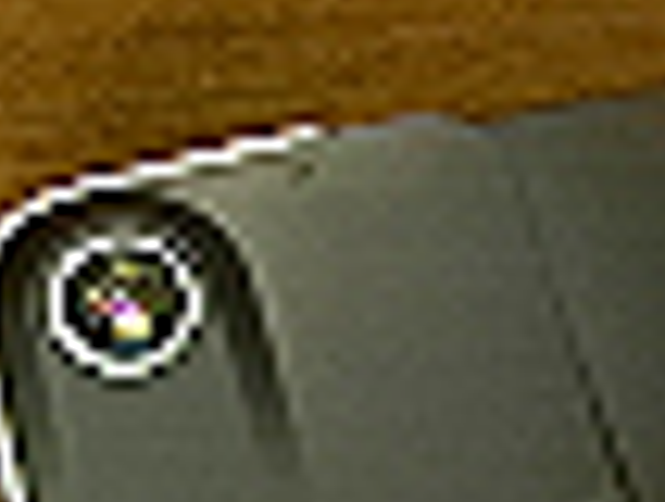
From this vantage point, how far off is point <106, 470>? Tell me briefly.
Approximately 45 centimeters.

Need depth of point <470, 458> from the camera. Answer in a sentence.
It's 46 centimeters away.

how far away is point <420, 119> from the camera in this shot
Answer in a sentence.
It's 52 centimeters away.

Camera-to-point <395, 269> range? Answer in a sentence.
That's 49 centimeters.

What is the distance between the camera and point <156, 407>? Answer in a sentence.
It's roughly 46 centimeters from the lens.

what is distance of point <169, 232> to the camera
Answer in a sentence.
It's roughly 47 centimeters from the lens.

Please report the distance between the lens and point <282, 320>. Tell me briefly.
Roughly 47 centimeters.

